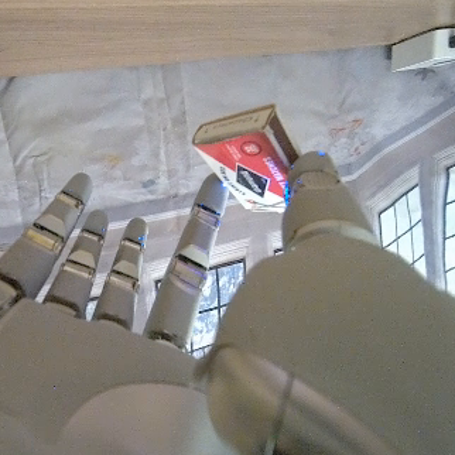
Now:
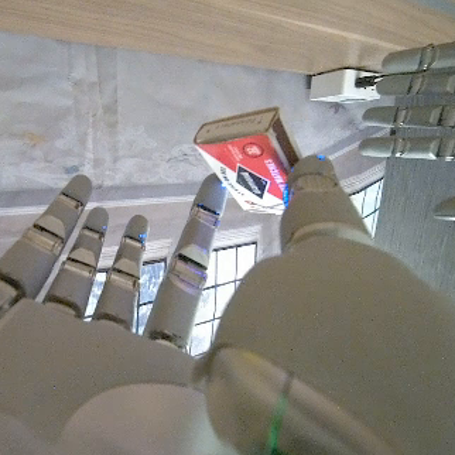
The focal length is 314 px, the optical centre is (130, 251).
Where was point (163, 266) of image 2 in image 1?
[242, 266]
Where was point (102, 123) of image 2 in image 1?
[173, 135]
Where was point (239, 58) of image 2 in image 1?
[307, 45]
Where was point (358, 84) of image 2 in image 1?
[453, 43]
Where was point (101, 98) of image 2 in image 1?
[169, 112]
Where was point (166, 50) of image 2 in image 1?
[229, 54]
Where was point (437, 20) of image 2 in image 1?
out of view
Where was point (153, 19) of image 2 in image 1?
[219, 30]
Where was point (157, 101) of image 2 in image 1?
[224, 104]
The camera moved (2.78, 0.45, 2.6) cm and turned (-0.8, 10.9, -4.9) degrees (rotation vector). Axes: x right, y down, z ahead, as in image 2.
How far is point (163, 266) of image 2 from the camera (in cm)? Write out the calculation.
Same point in image 1: (242, 266)
Lens distortion: small
With the camera's turn undone = (242, 266) rotated by (0.8, -10.9, 4.9) degrees = (177, 268)
Shift in x = 177 − 163 = 14 px
Pixels from centre = 177 − 130 = 47 px
Depth = (focal length × move right − pixels from centre × move ahead) ÷ shift = (314 × 2.78 − 47 × 2.6) ÷ 14 = (872.92 − 122.2) ÷ 14 = 750.72 ÷ 14 = 53.6 cm
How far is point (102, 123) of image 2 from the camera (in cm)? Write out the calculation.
Same point in image 1: (173, 135)
Lens distortion: small, but non-square pixels can throw off triangulation
Depth by eye ≈ 45.7 cm
